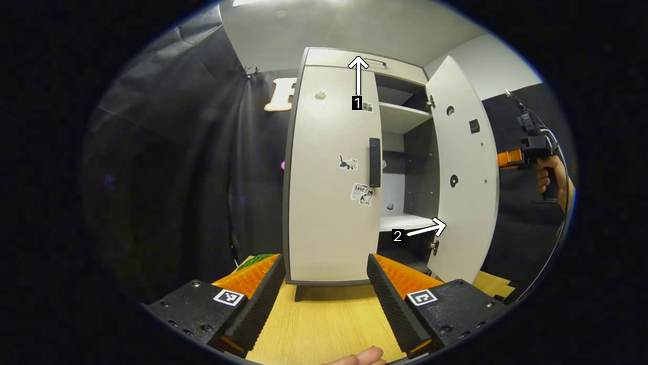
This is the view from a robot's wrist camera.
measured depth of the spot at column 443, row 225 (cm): 43.3
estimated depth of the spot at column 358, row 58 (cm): 45.4
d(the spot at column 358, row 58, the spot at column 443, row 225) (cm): 74.1
